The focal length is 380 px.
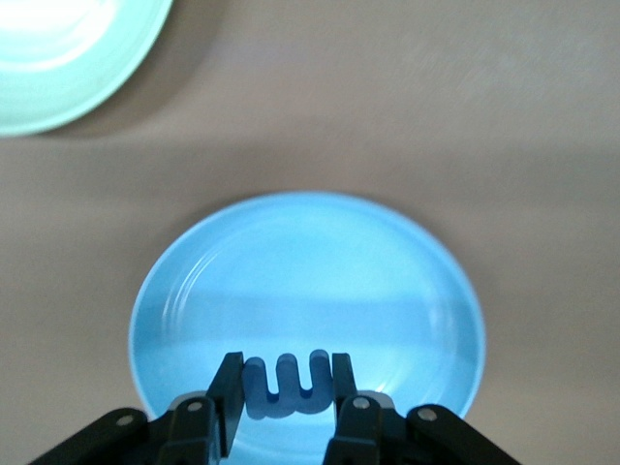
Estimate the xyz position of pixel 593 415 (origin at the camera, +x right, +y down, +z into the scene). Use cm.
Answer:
(18.9, 12.2, 25.0)

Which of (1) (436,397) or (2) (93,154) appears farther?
(1) (436,397)

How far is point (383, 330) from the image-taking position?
8.92 inches

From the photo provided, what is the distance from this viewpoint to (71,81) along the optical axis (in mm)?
188

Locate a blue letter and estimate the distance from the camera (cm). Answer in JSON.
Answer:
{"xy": [286, 387], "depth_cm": 14.7}

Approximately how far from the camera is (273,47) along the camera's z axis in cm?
18.8

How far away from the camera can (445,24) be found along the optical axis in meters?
0.18

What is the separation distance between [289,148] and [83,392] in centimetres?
21.9

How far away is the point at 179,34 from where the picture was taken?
187 mm

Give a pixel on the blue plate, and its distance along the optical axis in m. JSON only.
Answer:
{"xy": [311, 281], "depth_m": 0.218}

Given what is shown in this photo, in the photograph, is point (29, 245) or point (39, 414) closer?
point (29, 245)

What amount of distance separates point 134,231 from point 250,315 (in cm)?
8.5

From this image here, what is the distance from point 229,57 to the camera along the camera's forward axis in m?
0.19

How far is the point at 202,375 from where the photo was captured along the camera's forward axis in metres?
0.24

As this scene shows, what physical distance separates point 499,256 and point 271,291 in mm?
135

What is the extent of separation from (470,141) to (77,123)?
0.21 m

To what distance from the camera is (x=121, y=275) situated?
0.748ft

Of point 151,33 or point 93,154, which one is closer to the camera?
point 151,33

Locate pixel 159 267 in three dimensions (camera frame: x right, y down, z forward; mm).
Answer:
(-82, 18, 199)
